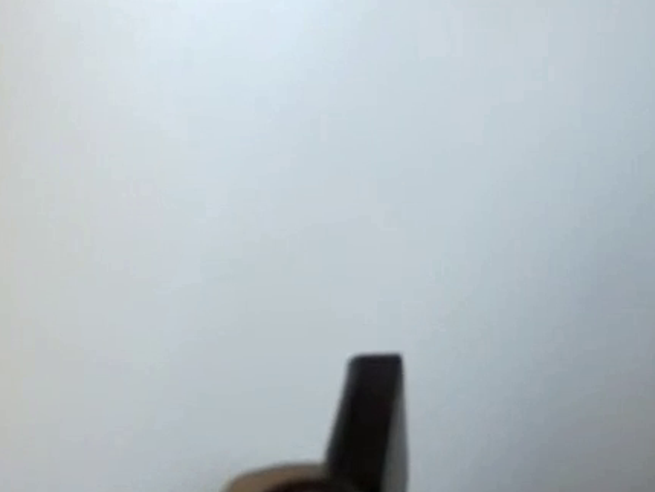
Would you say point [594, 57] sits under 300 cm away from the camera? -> yes
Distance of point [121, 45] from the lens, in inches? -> Approximately 55.6 in.
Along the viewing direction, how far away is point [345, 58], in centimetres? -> Approximately 137.9 cm.
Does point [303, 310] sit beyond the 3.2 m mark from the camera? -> no
